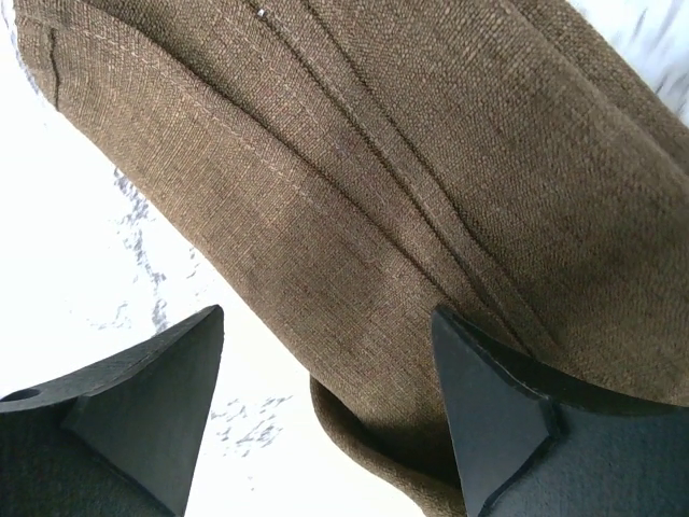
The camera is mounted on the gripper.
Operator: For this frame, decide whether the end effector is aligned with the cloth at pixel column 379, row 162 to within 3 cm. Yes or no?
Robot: no
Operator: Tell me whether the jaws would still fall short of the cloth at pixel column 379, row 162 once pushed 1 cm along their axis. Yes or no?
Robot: yes
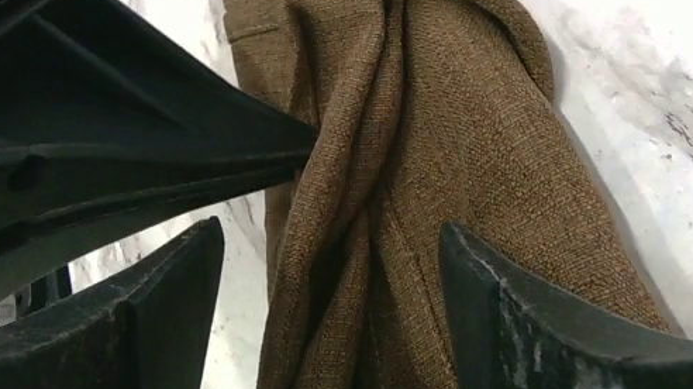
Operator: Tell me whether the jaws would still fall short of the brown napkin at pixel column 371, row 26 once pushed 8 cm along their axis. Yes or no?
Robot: no
